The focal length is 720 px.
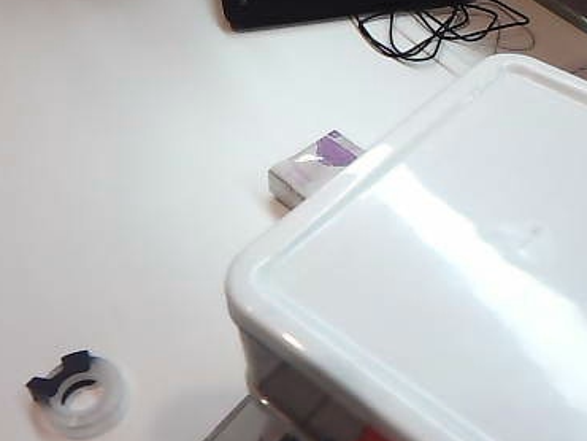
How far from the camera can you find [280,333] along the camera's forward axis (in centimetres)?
21.1

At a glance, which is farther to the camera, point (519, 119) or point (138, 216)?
point (138, 216)

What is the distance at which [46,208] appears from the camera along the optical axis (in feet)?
2.006

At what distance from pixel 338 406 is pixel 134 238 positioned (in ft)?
1.271

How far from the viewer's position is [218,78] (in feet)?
2.373

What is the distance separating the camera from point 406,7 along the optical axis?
0.784m

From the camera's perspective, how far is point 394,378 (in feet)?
0.648

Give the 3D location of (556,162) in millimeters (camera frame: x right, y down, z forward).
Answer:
(94, -21, 249)

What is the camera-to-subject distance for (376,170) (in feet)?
0.823

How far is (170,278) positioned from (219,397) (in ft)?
0.358

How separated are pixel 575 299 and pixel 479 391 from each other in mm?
44

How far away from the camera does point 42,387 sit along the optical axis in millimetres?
476

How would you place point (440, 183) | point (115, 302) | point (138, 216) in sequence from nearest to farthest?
point (440, 183) → point (115, 302) → point (138, 216)

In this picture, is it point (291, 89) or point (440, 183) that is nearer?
point (440, 183)

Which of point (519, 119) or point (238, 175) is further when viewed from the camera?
point (238, 175)

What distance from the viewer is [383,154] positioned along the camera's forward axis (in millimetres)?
256

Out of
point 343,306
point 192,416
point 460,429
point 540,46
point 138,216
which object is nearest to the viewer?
point 460,429

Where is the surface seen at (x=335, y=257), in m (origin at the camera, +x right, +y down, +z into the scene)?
(0.013, 0.012, 0.226)

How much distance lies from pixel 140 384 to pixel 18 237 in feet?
0.584

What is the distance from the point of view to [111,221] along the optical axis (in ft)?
1.956

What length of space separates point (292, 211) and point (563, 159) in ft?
0.326

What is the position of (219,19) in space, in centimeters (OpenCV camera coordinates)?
(-8.0, -22.0, 80.0)

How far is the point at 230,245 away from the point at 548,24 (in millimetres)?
444
